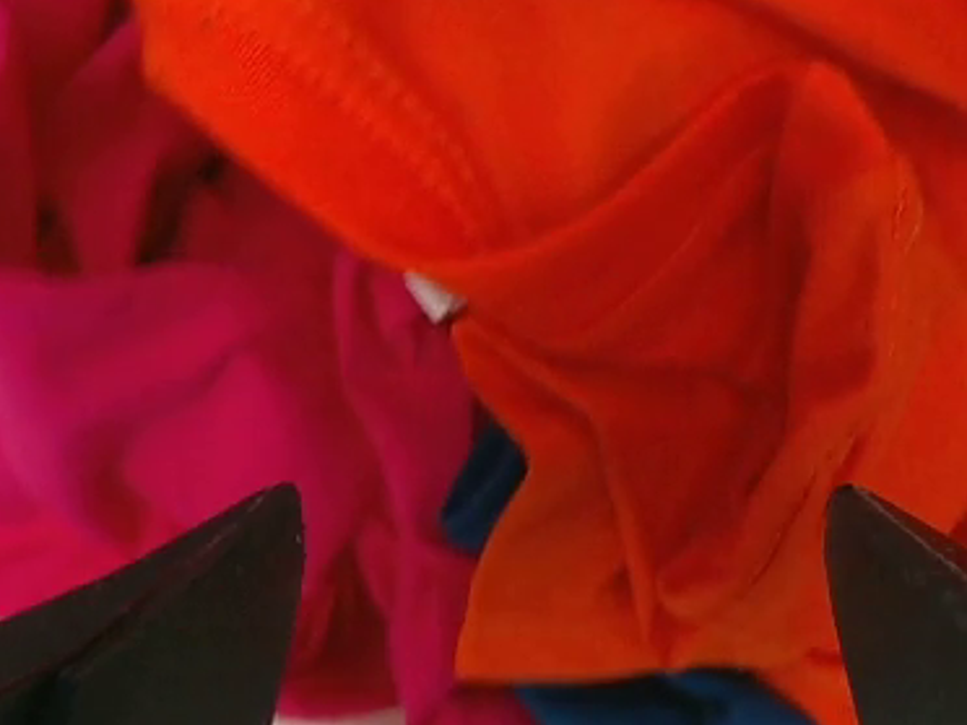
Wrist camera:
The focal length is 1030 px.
Need to know: does aligning with the crumpled orange t-shirt at (757,144) require a leftward move of the jaws?
(A) Yes
(B) No
-> (B)
Suppose you drive the end effector forward by 12 centimetres. Would you still come up short of the crumpled orange t-shirt at (757,144)?
(A) No
(B) Yes
-> (A)
